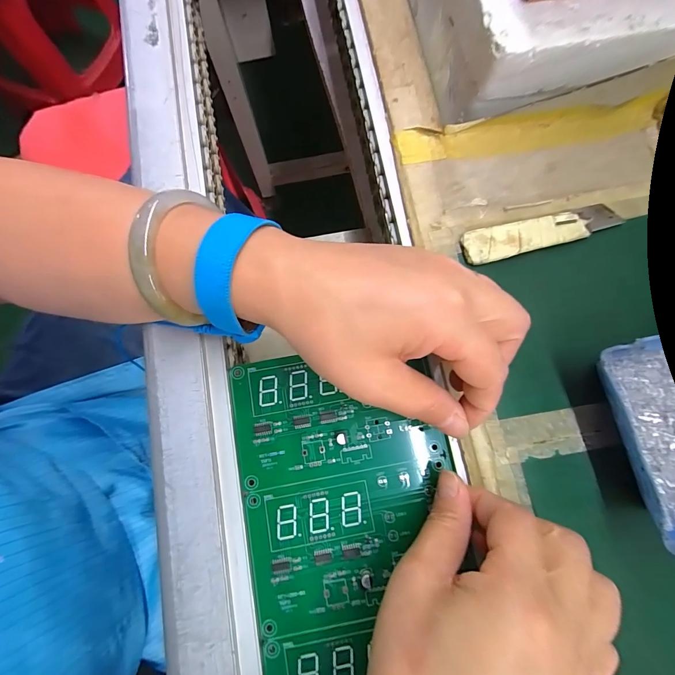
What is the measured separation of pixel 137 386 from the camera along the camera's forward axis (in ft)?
1.267

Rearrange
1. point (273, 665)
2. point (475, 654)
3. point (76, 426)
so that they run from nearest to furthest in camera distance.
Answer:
point (475, 654), point (273, 665), point (76, 426)

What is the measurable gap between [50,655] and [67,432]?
0.611 feet

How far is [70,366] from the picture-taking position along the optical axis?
1.206ft

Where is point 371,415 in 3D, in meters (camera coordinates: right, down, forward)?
(0.021, 0.048, 0.216)

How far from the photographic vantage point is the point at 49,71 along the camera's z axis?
0.974 m

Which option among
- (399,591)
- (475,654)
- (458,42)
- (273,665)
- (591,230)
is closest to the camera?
(475,654)

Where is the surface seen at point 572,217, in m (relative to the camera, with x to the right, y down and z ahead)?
(0.151, -0.077, 0.227)

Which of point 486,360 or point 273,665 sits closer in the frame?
point 486,360

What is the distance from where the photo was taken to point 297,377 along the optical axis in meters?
0.220

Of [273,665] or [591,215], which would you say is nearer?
[273,665]

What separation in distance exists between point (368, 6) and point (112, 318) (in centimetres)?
28.9

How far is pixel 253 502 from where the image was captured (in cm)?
20.6

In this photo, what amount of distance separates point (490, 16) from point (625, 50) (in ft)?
0.301

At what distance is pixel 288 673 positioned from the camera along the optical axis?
18.8 cm

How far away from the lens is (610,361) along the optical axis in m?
0.179

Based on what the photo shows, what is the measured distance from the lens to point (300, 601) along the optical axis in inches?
7.68

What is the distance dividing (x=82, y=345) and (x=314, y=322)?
345mm

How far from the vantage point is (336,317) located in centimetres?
14.0

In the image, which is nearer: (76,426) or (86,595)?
(86,595)

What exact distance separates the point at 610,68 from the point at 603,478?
0.271 m

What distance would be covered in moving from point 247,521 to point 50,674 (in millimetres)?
101

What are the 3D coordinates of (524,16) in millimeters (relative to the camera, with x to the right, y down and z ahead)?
(117, -201, 222)
